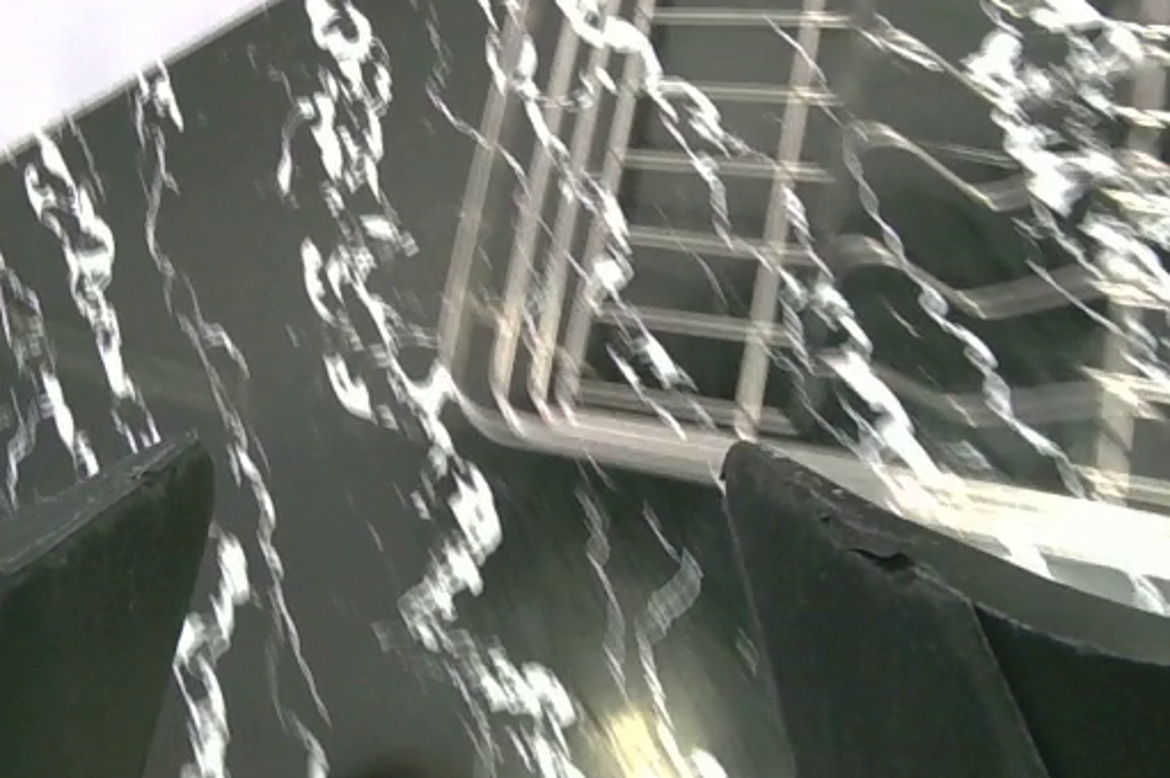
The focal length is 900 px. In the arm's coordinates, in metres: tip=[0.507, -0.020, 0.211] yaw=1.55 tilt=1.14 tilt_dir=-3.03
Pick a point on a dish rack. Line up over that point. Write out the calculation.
Dish rack: pixel (786, 204)
Spot straight below the gripper: (617, 524)
Error right in the picture: about 0.068 m
Error up in the picture: about 0.119 m
Picture right, in the arm's axes = (cos(yaw), sin(yaw)) = (cos(1.55), sin(1.55)) = (0.021, 1.000)
Picture up, in the arm's axes = (-sin(yaw), cos(yaw)) = (-1.000, 0.021)
Move = error right * picture right + error up * picture up = 0.068 * (0.021, 1.000) + 0.119 * (-1.000, 0.021) = (-0.118, 0.070) m
Target = tip + move = (0.507, -0.020) + (-0.118, 0.070) = (0.389, 0.050) m
Distance to move = sqrt((-0.118)^2 + 0.070^2) = 0.137 m
Lined up to begin with (within 0.02 m)? 0.137 >= 0.02, so no
